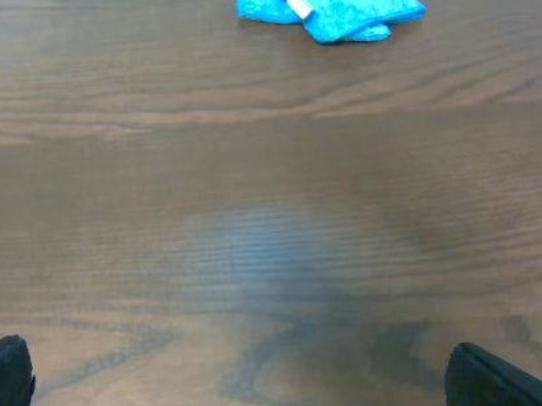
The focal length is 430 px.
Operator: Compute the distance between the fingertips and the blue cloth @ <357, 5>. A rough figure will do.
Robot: 0.39 meters
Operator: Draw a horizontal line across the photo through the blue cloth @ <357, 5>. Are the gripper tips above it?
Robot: no
